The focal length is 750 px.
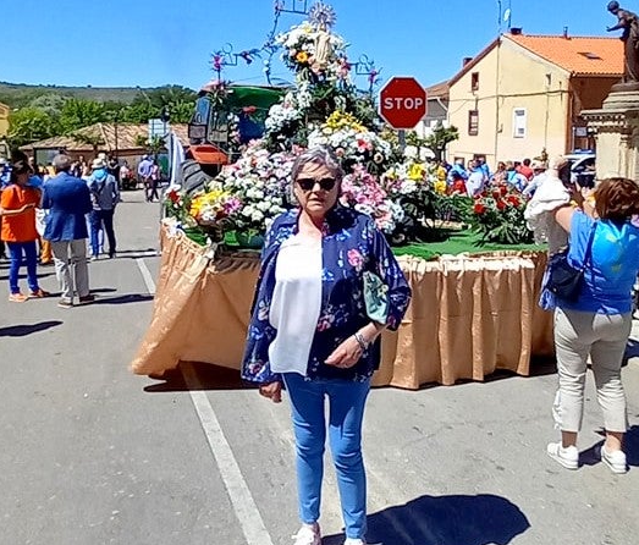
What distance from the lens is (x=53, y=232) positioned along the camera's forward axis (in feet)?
29.0

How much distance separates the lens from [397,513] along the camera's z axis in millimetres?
3909

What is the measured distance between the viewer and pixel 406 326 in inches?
230

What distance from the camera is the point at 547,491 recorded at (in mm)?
4155

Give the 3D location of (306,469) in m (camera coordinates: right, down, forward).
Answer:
(-0.06, 0.88, 3.37)

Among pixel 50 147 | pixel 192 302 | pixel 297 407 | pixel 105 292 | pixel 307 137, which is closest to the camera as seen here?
pixel 297 407

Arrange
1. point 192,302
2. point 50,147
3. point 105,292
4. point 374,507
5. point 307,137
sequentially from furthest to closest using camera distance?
point 50,147, point 105,292, point 307,137, point 192,302, point 374,507

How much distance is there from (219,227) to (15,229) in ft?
15.3

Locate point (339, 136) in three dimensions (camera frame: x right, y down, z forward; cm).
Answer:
(18, -128, 703)

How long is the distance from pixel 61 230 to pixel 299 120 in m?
3.35

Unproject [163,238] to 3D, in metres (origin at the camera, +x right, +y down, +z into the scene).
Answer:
(-1.73, -0.37, 8.32)

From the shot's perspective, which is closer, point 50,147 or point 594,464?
point 594,464

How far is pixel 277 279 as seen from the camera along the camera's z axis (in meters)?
3.17

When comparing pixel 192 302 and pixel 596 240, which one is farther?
pixel 192 302

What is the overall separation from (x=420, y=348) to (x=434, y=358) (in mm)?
165

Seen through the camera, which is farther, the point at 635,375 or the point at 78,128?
the point at 78,128

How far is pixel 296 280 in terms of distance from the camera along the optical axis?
3.11m

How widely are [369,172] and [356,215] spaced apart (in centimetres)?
391

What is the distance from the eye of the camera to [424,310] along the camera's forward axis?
230 inches

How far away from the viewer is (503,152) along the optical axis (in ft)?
128

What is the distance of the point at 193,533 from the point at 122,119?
77.5 metres

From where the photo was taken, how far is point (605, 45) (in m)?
40.0

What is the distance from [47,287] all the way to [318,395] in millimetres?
8537
